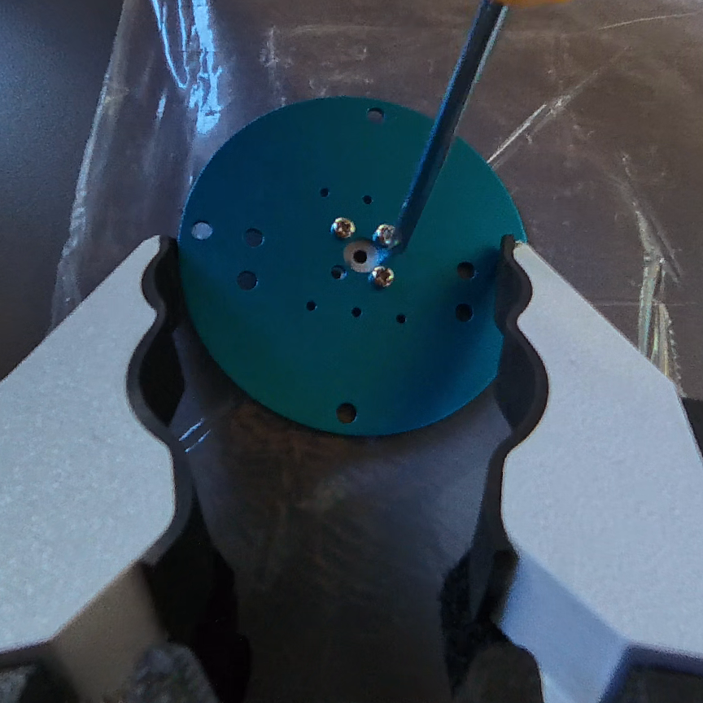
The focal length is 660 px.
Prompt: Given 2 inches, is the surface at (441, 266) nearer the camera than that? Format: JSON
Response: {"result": false}

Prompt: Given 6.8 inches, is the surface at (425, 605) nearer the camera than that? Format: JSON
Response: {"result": true}

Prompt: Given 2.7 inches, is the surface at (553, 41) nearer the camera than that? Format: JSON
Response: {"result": false}

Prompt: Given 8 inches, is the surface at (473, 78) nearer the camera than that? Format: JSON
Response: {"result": true}

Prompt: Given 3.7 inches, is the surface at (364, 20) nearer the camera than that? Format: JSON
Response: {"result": false}

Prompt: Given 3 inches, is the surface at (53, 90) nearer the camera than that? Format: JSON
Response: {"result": false}

